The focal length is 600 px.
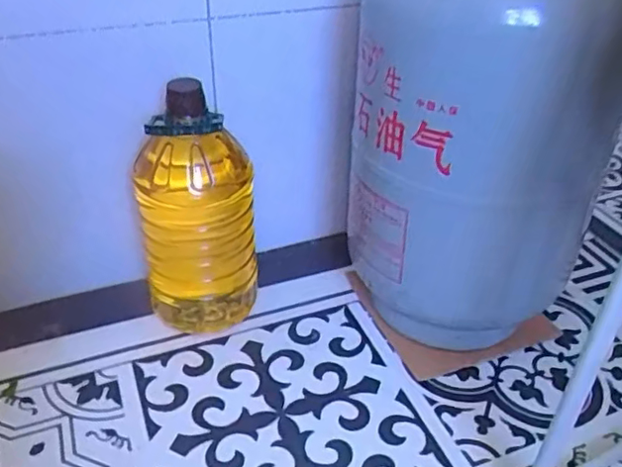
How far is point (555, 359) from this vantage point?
80.0 centimetres

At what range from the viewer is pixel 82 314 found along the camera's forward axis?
877mm

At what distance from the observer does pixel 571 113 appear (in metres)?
0.592

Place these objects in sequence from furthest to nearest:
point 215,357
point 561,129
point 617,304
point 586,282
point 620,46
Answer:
point 586,282 → point 215,357 → point 561,129 → point 620,46 → point 617,304

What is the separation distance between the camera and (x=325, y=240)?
3.258 ft

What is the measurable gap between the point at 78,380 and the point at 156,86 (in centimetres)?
39.9

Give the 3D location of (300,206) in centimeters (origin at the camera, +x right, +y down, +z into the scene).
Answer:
(-1.9, -4.8, 107.3)

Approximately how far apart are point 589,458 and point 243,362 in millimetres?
434

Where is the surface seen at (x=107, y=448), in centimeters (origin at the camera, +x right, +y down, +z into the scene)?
(-24.0, 25.4, 71.2)

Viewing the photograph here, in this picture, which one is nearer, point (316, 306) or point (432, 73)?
point (432, 73)

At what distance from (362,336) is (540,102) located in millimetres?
405

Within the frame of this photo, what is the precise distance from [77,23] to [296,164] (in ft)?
1.424

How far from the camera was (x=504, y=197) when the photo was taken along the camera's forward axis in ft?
2.064

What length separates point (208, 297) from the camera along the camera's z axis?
83.1 centimetres

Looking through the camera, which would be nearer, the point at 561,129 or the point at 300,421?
the point at 561,129

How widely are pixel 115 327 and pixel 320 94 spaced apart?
449mm

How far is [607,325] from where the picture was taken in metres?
0.479

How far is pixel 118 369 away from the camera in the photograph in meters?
0.808

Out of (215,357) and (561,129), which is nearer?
(561,129)

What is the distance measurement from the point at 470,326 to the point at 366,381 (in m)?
0.151

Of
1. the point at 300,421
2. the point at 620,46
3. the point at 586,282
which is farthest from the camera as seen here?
the point at 586,282

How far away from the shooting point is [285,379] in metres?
0.790

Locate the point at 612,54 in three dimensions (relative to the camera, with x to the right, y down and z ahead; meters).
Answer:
(0.272, -0.161, 0.543)
